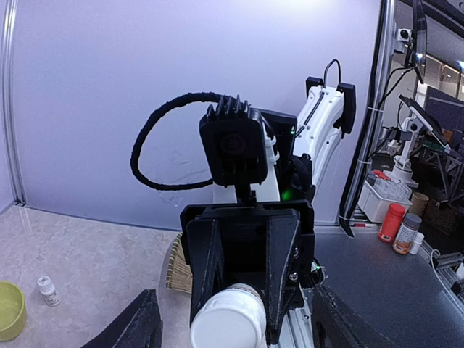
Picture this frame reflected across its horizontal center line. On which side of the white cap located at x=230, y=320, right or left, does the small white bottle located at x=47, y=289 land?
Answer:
Left.
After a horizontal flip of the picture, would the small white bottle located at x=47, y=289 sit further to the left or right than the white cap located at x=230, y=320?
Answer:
Right.
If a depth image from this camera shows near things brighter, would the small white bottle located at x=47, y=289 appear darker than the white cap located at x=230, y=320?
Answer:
Yes.
